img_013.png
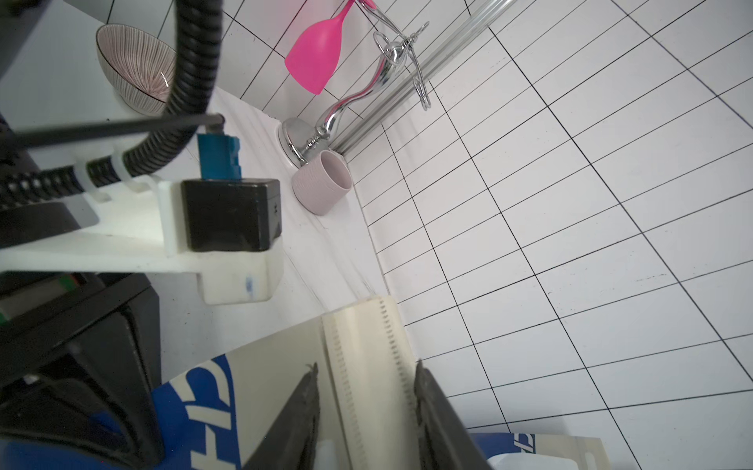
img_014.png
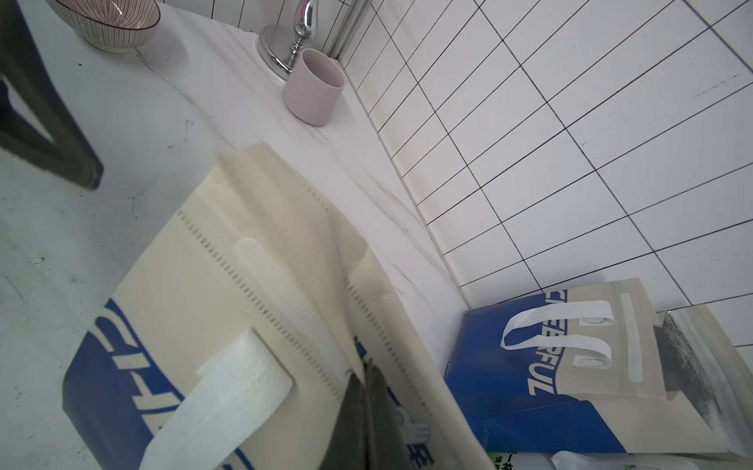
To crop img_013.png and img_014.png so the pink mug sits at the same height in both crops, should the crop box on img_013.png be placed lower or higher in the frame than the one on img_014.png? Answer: Lower
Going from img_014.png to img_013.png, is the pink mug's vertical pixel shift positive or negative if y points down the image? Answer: Positive
